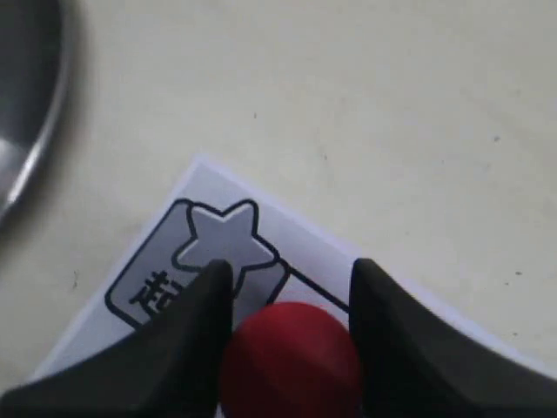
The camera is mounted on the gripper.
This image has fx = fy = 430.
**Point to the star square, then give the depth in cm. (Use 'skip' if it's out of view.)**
[222, 239], 16.7 centimetres

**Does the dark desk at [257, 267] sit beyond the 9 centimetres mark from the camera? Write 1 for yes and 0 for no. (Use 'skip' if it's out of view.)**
skip

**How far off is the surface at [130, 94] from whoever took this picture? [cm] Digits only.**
18.5

